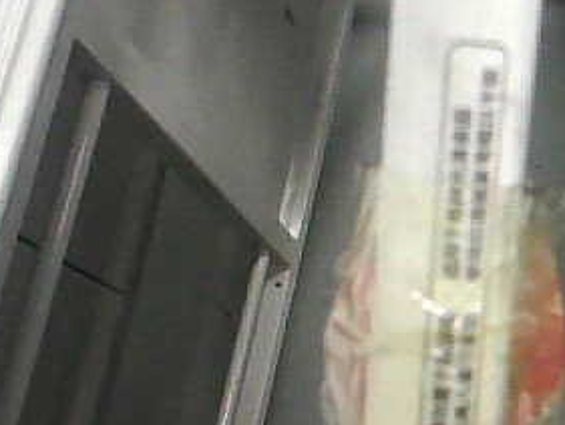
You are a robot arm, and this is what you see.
Which is farther away in this picture, the point at (236, 224) or the point at (479, 119)? Format: JSON
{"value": "point at (236, 224)"}
By how much does the camera's distance to the point at (246, 178) exceed its distance to the point at (465, 172)? [inches] A rough figure will do. Format: JSON
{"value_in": 20}
what depth is the point at (455, 148) at
[inches] A rough figure will do. Format: JSON
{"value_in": 4}
Camera-to-point at (473, 81) range? [inches] A rough figure will do. Format: JSON
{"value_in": 4}
What is the distance between the camera and the point at (381, 188)? [inches] A rough figure will do. Format: JSON
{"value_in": 4}
Estimate the distance that separates the point at (246, 178) and the point at (465, 172). [inches] A rough figure will do. Format: JSON
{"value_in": 20}
